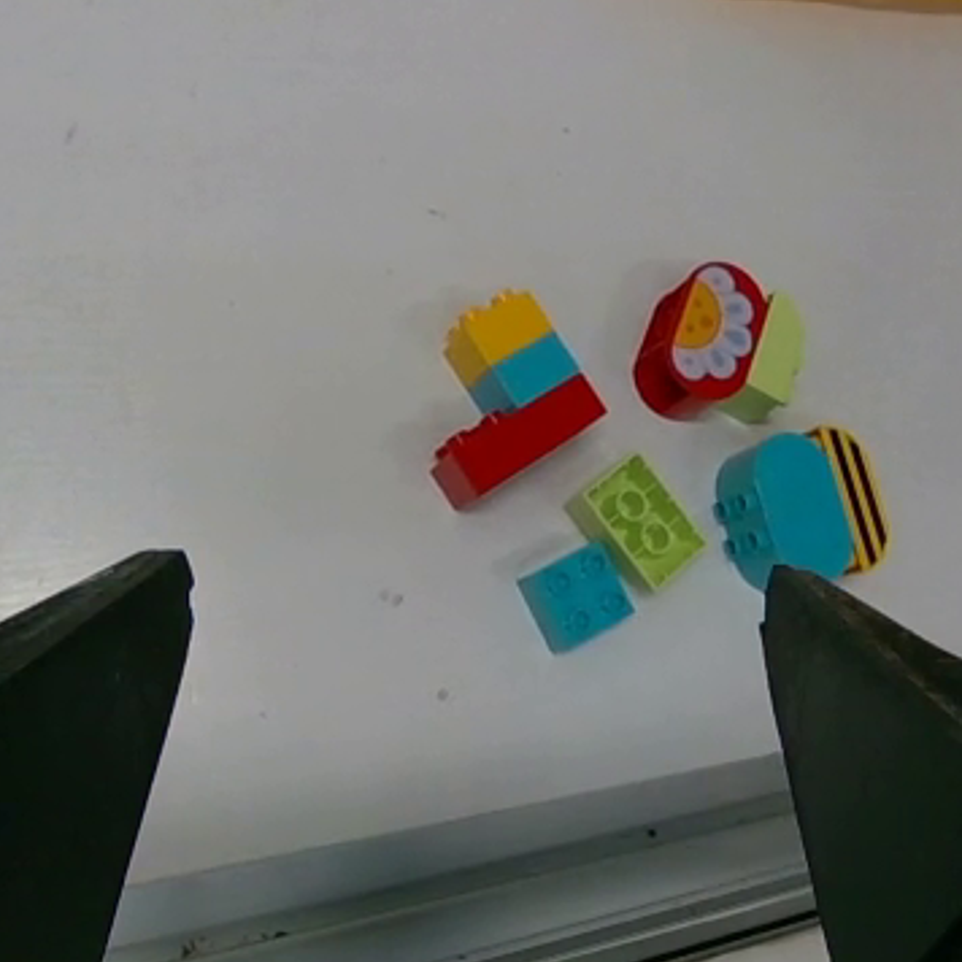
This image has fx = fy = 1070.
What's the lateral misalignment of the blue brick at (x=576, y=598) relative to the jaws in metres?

0.029 meters to the right.

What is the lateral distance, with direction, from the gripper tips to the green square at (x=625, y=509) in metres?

0.049 meters to the right.

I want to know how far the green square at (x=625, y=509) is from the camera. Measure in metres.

0.419 meters.

